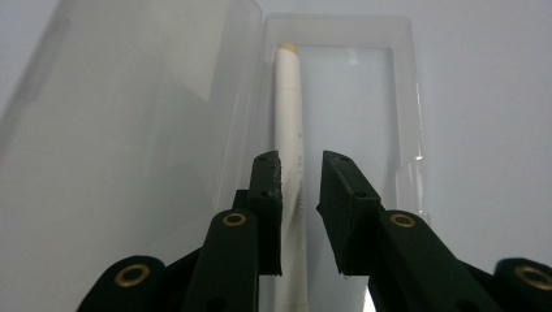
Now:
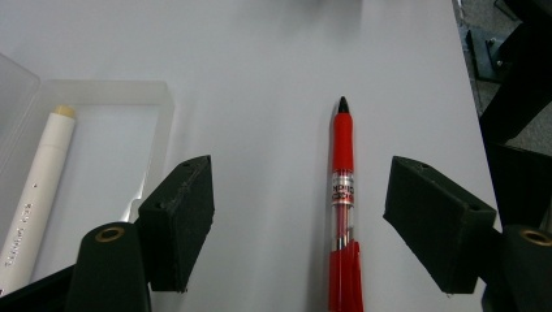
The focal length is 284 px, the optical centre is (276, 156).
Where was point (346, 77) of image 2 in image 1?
out of view
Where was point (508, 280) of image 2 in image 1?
on the gripper
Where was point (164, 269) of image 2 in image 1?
on the gripper
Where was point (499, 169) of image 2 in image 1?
out of view
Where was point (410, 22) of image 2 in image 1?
out of view
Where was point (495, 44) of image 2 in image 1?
out of view
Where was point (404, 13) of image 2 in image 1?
out of view
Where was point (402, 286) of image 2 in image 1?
out of view
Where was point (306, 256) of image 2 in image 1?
out of view
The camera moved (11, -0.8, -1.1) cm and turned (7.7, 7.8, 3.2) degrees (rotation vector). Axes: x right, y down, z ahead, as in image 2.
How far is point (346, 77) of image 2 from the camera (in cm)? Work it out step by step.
Match in image 1: out of view, so can't triangulate
Depth by eye ≈ 19.7 cm
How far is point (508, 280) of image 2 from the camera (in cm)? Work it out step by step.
Match in image 1: it moves with the camera, so can't triangulate
Depth by eye ≈ 5.9 cm
